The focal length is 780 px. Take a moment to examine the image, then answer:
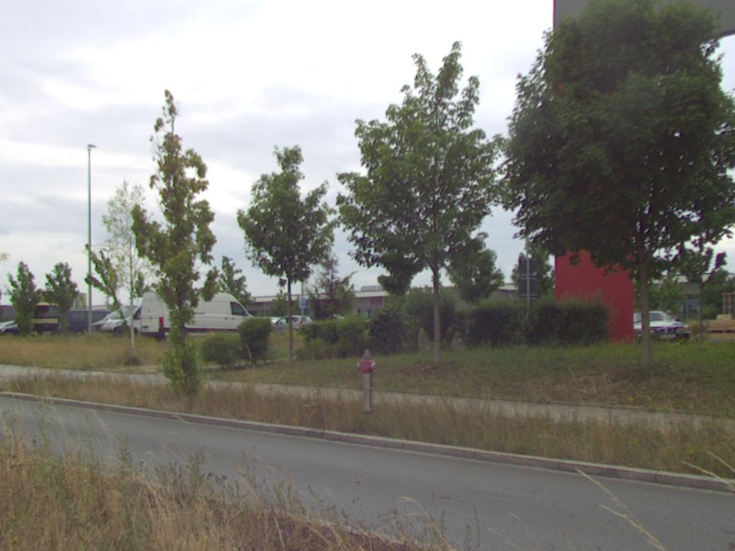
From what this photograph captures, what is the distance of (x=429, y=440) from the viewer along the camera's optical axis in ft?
34.5

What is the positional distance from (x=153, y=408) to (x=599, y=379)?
30.6ft

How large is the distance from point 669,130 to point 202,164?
29.0 feet

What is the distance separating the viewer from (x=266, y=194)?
905 inches

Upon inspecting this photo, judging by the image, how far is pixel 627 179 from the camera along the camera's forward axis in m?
15.3

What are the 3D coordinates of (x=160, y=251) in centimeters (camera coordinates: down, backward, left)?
(-46, -1536, 416)

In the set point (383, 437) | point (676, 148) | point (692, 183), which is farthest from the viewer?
point (692, 183)

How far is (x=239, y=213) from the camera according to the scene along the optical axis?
927 inches

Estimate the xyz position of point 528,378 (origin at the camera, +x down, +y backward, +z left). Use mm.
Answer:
(2276, -17813, -3608)

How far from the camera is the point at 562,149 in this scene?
15380mm

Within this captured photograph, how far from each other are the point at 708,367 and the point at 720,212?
346cm

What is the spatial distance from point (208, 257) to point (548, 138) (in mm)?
7345

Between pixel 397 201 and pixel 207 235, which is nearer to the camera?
pixel 207 235

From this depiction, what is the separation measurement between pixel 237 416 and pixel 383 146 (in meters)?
9.34

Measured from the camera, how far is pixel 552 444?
31.1ft

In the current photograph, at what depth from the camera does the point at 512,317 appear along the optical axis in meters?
24.4

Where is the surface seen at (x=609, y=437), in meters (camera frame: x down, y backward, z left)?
(2.00, -9.94, -3.03)

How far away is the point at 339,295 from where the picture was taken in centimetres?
3348

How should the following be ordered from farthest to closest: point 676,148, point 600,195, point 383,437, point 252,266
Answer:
1. point 252,266
2. point 600,195
3. point 676,148
4. point 383,437

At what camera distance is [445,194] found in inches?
761

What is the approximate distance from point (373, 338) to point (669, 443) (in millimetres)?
16474

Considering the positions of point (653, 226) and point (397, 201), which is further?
point (397, 201)

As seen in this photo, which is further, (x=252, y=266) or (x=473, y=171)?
(x=252, y=266)
